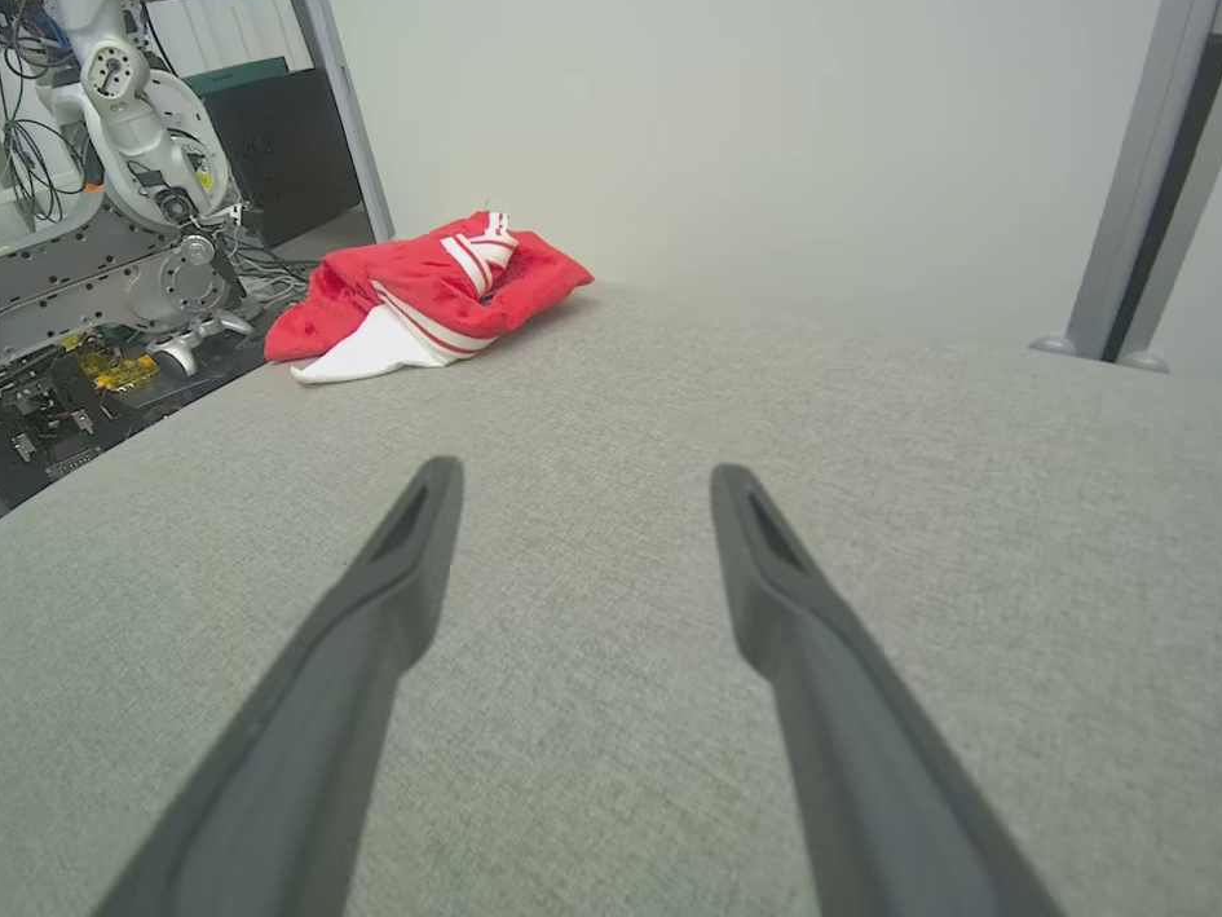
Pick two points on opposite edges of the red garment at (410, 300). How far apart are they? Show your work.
Physical size ≈ 23.3 cm
Edges: (265, 341), (568, 257)
Apparent size = √((568 - 265)² + (341 - 257)²) = 314 px
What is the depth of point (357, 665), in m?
0.069
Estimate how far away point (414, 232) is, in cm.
106.5
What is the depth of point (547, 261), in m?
0.451
